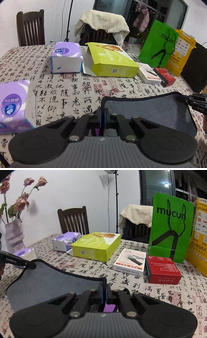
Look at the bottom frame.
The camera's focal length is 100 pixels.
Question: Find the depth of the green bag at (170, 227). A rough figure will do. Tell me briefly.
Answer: Maybe 280 mm.

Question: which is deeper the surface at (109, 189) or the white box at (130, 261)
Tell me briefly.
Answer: The farther one is the surface at (109, 189).

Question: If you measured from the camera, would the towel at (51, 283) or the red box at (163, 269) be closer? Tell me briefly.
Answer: The towel is in front.

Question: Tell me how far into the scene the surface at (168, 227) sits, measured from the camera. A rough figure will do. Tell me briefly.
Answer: About 286 mm.

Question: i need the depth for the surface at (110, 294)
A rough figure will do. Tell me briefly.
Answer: 96 mm from the camera.

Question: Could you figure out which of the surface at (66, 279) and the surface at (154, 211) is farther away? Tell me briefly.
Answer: That's the surface at (154, 211).

